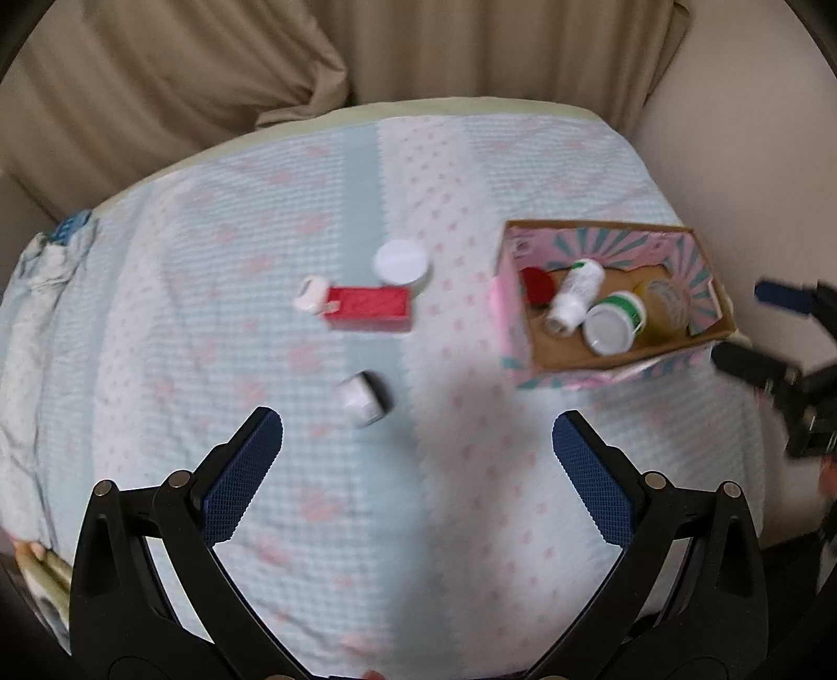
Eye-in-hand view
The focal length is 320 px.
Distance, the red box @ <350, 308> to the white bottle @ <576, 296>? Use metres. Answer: About 0.265 metres.
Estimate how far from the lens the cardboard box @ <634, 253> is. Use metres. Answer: Somewhere near 0.368 metres.
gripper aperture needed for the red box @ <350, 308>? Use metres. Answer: It measures about 0.051 metres.
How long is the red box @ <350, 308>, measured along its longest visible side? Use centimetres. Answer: close to 10.2 centimetres
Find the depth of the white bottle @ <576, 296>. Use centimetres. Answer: It's 34.6 centimetres away.
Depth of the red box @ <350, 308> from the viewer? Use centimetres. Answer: Depth: 36.6 centimetres.
